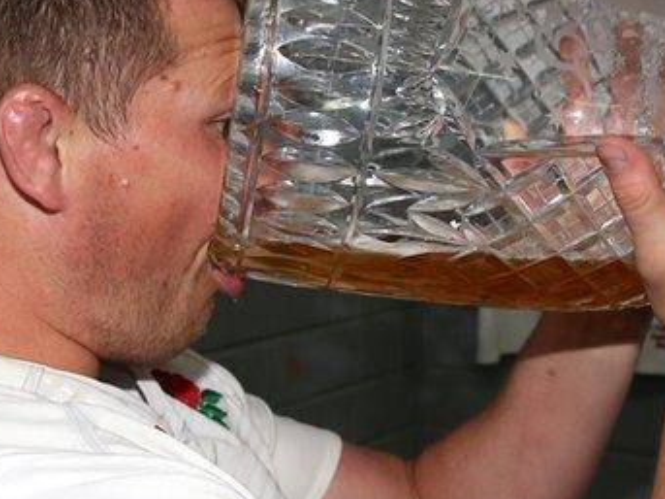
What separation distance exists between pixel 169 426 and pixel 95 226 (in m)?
0.20

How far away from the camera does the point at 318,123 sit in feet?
2.77

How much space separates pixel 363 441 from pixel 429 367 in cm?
27

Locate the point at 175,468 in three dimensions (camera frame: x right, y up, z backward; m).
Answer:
(-0.08, -0.11, -0.75)

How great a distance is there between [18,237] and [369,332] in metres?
1.70

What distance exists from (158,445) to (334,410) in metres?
1.63

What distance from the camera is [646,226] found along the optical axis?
0.80m

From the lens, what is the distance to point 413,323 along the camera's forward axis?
273cm

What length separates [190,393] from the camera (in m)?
1.20

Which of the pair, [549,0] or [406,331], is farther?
[406,331]

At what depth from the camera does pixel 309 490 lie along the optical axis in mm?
1230

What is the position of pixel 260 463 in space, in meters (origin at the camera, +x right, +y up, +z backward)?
(-0.05, -0.16, -1.14)

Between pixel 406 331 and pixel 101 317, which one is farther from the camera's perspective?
pixel 406 331

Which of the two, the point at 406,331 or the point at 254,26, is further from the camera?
the point at 406,331

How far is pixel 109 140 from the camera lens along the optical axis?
87 centimetres

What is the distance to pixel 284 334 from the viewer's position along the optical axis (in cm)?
229

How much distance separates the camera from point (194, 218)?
899 millimetres

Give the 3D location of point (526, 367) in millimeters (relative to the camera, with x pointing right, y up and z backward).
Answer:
(156, -95, -1193)

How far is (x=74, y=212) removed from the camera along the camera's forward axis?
34.4 inches

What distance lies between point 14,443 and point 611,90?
1.33 ft

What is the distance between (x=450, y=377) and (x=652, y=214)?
77.4 inches
